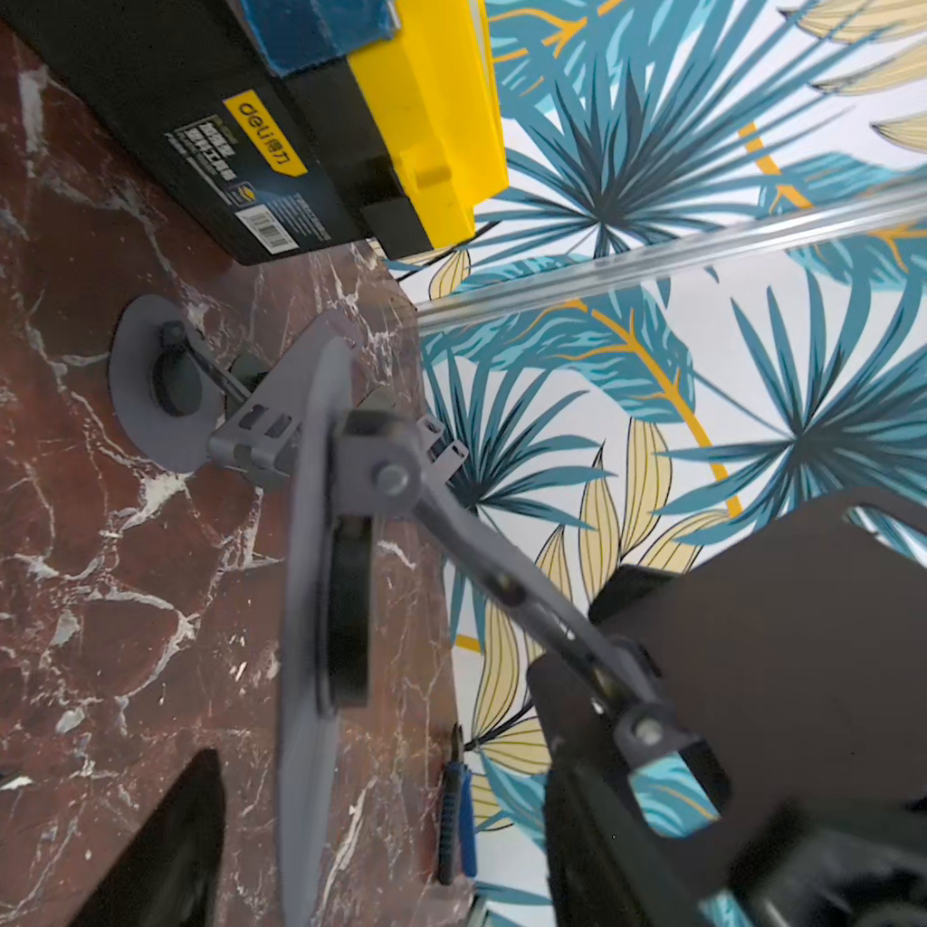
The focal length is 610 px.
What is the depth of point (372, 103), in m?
0.266
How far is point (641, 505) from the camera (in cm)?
79.0
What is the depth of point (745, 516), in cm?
74.7
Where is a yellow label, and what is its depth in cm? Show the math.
Location: (245, 106)
Edges: (237, 94), (297, 175)
Size in the image = √((297 - 237)² + (175 - 94)²) = 101 px
Real size ≈ 4.9 cm
Distance = focal length × real size / size in the image = 610 × 4.9 / 101 = 29.6 cm
